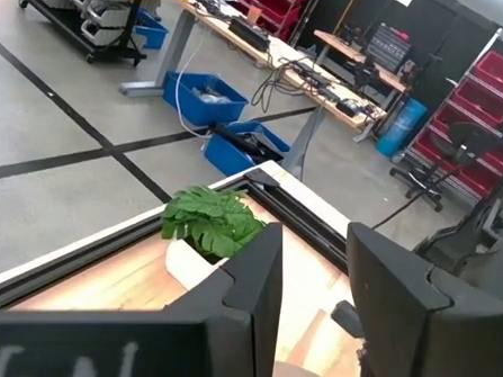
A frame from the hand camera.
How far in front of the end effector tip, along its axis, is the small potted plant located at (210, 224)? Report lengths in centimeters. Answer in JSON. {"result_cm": 27.7}
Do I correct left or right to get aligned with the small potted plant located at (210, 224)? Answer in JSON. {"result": "left"}
